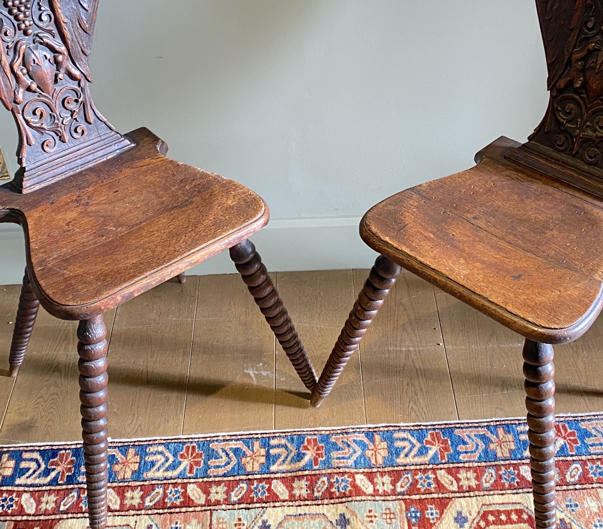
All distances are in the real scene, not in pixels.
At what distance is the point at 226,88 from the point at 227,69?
5 cm

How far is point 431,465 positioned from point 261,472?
0.33 m

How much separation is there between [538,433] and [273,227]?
2.84 feet

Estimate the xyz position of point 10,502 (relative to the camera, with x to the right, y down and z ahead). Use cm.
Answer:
(-55, 44, 145)

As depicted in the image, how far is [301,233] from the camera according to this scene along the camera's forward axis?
6.08ft

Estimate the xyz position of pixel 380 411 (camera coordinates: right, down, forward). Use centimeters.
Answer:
(17, 31, 158)

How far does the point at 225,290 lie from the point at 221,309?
71mm

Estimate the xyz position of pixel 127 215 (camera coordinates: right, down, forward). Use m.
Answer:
(-0.30, -0.09, 1.31)

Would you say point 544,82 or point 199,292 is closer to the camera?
point 544,82

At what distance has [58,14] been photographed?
4.37 feet

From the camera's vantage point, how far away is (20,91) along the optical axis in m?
1.34

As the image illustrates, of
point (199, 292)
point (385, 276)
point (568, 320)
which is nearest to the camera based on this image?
point (568, 320)

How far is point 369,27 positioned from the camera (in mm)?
1536

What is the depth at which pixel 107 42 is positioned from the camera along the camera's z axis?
1552 mm

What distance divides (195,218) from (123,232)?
0.40ft

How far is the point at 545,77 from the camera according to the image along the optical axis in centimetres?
160

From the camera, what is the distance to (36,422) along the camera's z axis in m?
1.59

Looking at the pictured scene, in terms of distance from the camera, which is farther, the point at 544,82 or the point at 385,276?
the point at 544,82

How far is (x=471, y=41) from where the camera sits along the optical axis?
1552 mm

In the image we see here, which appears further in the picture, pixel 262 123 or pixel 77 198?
pixel 262 123

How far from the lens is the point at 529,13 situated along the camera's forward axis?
1.51 m

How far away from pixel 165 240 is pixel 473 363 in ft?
2.57

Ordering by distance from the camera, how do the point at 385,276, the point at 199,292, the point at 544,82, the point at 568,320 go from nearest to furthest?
the point at 568,320 → the point at 385,276 → the point at 544,82 → the point at 199,292
